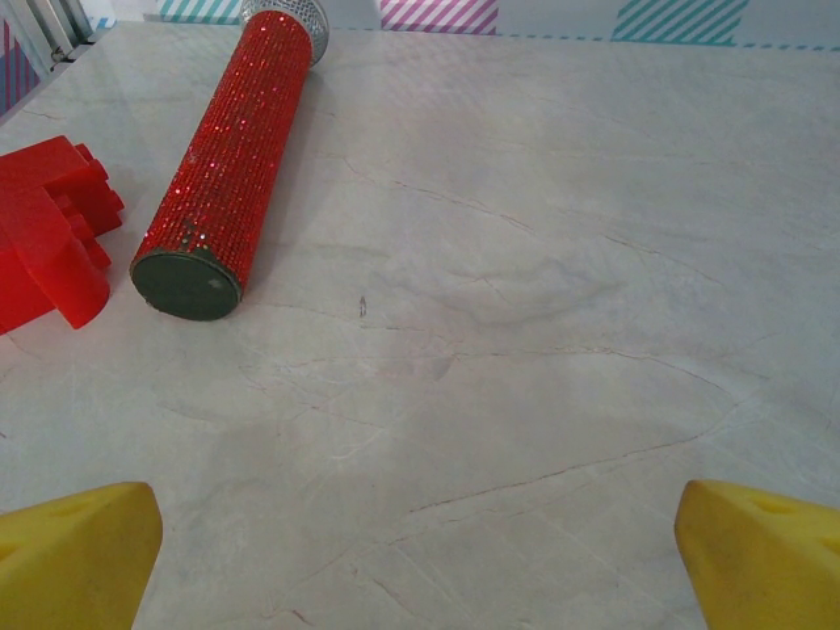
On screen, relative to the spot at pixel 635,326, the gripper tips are lower.
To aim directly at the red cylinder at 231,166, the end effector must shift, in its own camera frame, up.
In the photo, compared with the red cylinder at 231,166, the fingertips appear lower.
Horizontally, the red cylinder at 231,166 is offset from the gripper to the left.
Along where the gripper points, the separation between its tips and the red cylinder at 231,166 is 0.141 m.
